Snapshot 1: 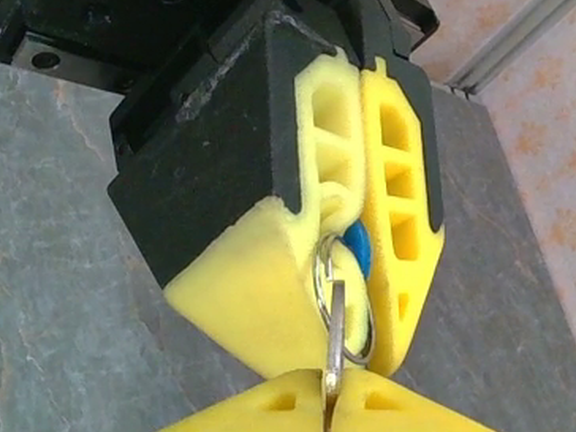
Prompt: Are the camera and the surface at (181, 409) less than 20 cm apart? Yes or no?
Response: No

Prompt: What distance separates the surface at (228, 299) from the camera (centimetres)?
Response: 11.4

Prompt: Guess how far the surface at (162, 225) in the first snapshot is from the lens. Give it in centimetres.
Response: 12.5

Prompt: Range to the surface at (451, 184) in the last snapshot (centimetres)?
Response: 73.8

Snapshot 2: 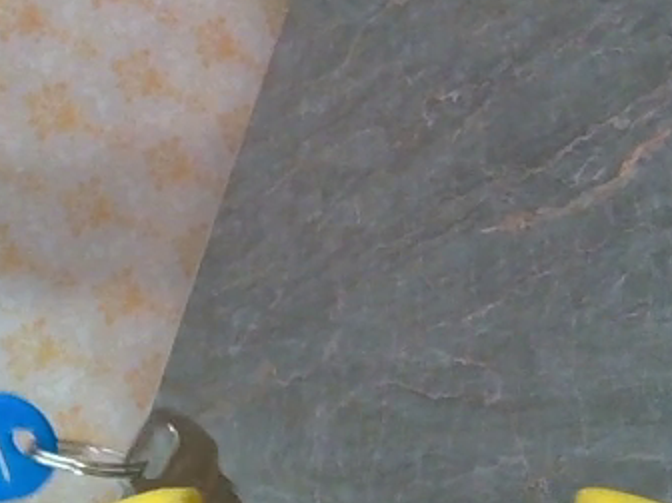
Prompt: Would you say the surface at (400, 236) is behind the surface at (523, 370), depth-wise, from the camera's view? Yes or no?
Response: Yes

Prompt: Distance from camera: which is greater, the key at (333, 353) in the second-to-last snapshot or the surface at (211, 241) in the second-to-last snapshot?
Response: surface at (211, 241) in the second-to-last snapshot

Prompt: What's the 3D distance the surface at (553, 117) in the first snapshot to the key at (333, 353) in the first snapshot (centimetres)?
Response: 80.3

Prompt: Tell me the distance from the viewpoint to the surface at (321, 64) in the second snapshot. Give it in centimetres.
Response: 69.8

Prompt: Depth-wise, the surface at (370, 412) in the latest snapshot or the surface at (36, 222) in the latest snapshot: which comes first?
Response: surface at (370, 412) in the latest snapshot

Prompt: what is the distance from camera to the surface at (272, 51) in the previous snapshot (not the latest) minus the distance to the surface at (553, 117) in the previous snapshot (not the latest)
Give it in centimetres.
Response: -69.0

